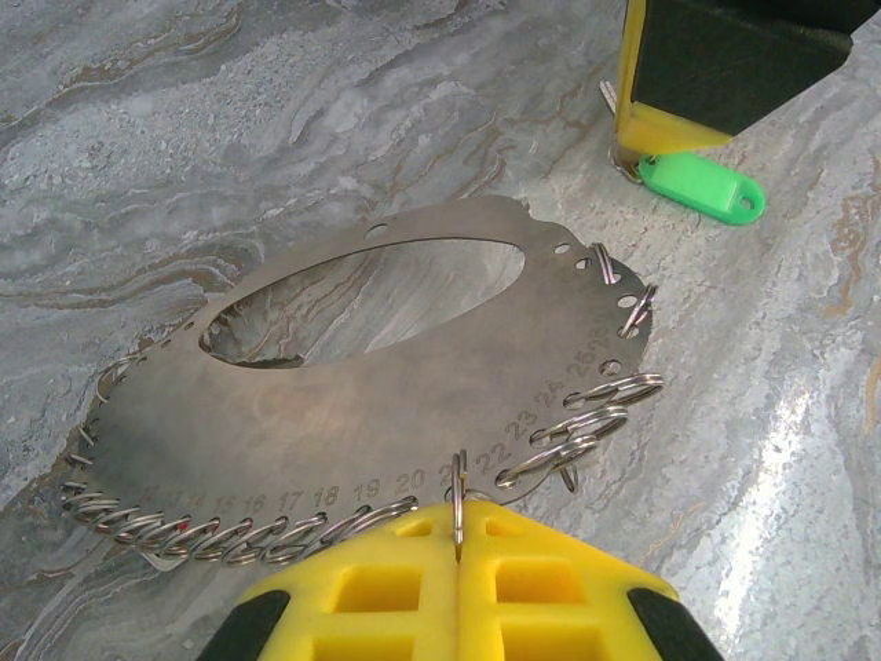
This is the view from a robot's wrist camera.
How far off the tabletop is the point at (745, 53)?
The point at (745, 53) is 0.066 meters above the tabletop.
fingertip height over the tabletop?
To bring its tips level with the tabletop, the hand must descend 0.080 meters.
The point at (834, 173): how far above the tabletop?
The point at (834, 173) is 0.000 meters above the tabletop.
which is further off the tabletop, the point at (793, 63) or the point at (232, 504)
The one that's higher is the point at (793, 63).
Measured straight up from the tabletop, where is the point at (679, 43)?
Relative to the tabletop, the height of the point at (679, 43) is 0.067 meters.
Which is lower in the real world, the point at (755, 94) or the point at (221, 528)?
The one that's lower is the point at (221, 528).
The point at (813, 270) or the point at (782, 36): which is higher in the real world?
Of the point at (813, 270) and the point at (782, 36), the point at (782, 36) is higher.
